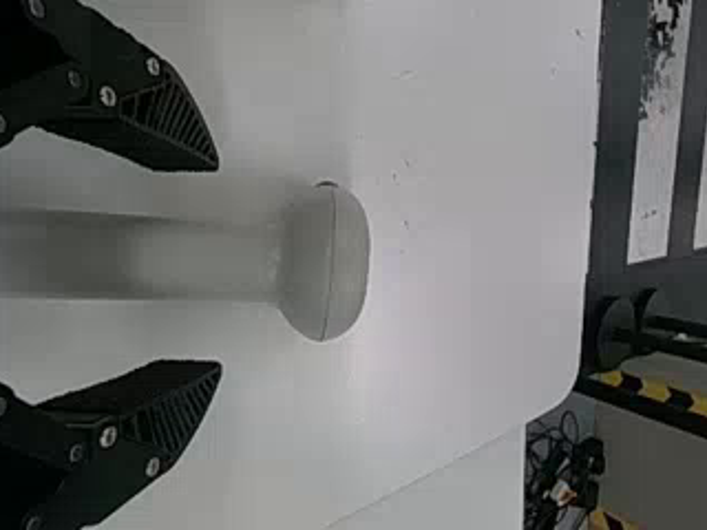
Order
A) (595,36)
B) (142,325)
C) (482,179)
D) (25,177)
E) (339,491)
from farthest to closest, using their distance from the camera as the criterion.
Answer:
(595,36), (482,179), (339,491), (142,325), (25,177)

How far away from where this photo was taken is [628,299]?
1.98 metres

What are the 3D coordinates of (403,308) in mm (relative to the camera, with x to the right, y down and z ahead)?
(32, 27, 302)

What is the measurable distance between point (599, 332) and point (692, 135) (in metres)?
1.16

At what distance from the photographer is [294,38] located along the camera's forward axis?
0.777 ft

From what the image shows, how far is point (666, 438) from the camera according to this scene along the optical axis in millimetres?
1803

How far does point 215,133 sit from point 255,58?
1.62 inches

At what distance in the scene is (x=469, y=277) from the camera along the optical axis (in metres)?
0.33

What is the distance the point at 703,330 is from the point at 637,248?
18.02 inches

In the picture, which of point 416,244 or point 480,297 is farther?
point 480,297

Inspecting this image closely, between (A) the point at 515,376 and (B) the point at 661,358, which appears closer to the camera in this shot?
(A) the point at 515,376

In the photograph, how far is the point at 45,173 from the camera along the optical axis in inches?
7.41

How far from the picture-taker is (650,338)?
1.84 metres

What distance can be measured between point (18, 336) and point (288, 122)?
0.15 metres

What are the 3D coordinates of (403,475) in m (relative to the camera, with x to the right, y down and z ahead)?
(0.034, 0.143, 0.324)

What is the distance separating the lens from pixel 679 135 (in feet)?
7.05

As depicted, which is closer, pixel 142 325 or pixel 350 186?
pixel 142 325

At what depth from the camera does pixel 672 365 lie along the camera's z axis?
2026mm

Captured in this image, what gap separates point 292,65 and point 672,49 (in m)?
2.42

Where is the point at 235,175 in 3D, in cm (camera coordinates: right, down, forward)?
(-5.5, -4.2, 23.0)

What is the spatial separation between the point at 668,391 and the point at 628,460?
0.35m

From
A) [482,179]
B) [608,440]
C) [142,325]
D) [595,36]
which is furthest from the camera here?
[608,440]

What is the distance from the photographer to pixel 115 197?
0.20 meters
